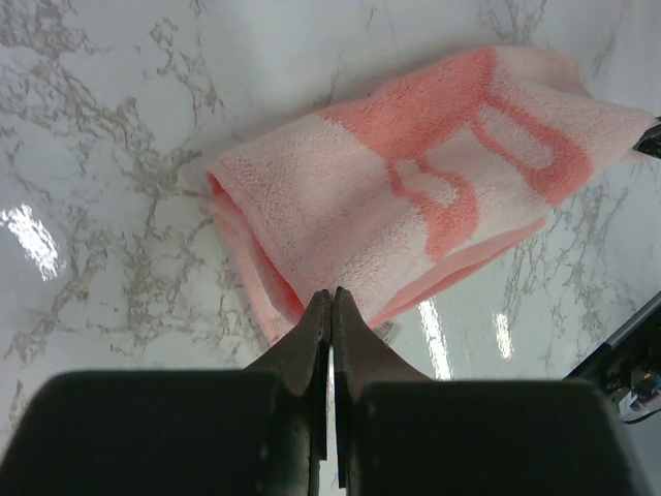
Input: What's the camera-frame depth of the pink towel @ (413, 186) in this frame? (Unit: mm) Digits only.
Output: 194
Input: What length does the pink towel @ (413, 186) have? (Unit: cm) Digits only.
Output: 22.1
